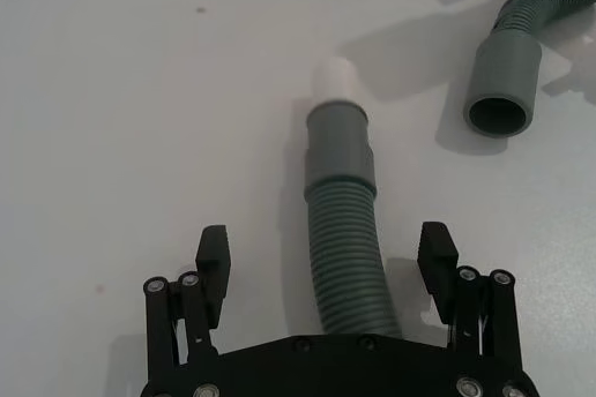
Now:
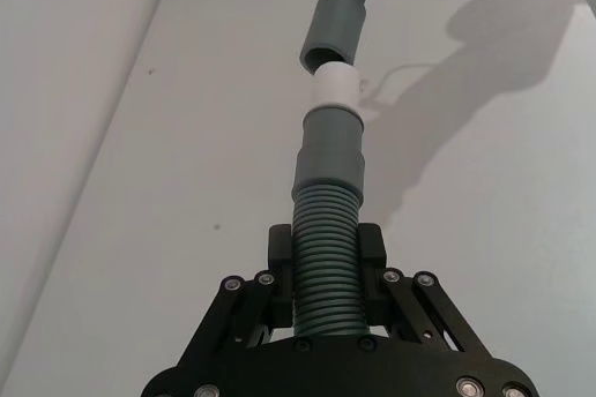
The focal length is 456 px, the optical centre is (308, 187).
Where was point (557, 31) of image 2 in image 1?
out of view
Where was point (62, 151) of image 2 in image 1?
out of view
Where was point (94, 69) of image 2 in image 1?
out of view
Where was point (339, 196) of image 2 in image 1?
moved
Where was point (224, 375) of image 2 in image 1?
on the gripper
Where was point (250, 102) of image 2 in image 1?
out of view
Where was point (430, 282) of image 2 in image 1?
on the gripper
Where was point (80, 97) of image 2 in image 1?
out of view
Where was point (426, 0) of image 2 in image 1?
out of view
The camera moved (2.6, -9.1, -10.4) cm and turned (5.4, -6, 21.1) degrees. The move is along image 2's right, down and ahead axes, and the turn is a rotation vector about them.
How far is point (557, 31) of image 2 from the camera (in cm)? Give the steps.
In image 1: out of view, so can't triangulate
Estimated depth ≈ 37.8 cm
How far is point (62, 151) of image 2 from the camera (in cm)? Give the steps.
In image 1: out of view, so can't triangulate
Estimated depth ≈ 40.0 cm
